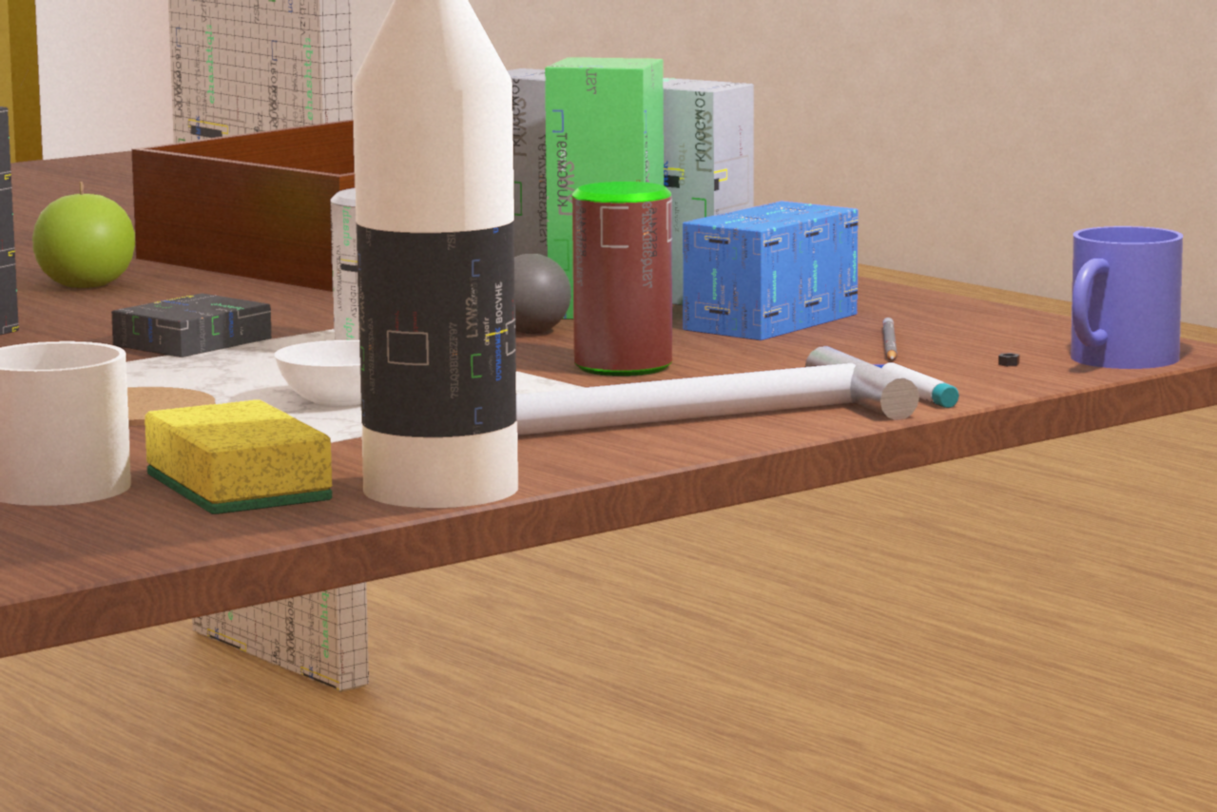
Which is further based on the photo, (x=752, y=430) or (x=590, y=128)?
(x=590, y=128)

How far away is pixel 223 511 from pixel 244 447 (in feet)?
0.122

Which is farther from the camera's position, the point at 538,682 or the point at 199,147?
the point at 538,682

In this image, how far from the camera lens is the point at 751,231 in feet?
7.351

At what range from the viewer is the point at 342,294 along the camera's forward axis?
2196mm

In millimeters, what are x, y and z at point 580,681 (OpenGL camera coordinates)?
(-32, -309, -3616)

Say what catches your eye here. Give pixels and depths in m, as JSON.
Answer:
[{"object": "bowl", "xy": [323, 371], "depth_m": 2.026}, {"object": "ball", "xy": [539, 293], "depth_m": 2.255}]

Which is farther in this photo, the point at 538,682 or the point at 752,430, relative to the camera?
the point at 538,682

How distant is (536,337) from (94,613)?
2.236ft

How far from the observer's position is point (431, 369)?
1.776 metres

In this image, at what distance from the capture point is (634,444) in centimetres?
194.1

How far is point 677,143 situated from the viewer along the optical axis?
2364mm

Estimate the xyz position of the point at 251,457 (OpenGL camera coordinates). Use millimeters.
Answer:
(-198, -29, -1784)

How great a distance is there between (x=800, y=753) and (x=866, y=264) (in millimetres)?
3002

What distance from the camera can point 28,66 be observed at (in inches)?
193.52

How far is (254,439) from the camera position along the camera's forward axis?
1795mm

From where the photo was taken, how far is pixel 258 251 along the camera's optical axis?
8.235ft

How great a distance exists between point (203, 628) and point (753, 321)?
167.9cm
